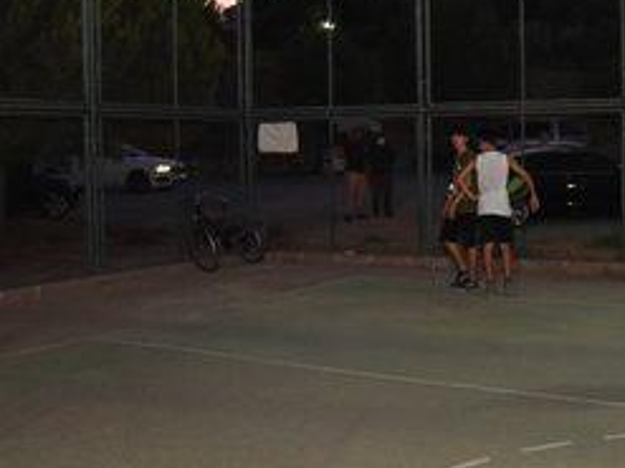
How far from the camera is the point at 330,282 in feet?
53.0

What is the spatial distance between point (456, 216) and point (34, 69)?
704cm

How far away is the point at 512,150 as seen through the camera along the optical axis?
2230 cm

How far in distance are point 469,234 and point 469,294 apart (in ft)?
2.28

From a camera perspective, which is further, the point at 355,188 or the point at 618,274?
the point at 355,188

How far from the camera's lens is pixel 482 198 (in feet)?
46.0

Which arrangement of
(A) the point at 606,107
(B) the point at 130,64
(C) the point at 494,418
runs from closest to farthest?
1. (C) the point at 494,418
2. (A) the point at 606,107
3. (B) the point at 130,64

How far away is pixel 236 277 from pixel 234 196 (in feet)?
41.6

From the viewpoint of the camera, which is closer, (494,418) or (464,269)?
(494,418)

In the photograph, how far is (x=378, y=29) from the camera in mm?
49035

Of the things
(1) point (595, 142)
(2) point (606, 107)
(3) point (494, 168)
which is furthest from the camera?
(1) point (595, 142)

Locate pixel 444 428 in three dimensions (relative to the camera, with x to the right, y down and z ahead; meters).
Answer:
(0.83, 1.22, 8.08)

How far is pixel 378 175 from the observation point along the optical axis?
2336 centimetres

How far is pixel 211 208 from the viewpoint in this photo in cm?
1856

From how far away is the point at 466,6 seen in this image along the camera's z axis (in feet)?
145

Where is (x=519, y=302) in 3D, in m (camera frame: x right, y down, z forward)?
(2.24, 0.74, 13.81)

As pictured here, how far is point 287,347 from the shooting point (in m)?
11.4

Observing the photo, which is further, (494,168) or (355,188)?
(355,188)

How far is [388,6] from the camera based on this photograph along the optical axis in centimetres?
5039

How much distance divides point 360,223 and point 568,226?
366 cm

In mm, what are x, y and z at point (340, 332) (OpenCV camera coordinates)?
(269, 921, 12135)

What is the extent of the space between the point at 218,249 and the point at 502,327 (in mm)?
6794

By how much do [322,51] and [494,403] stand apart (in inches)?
1412
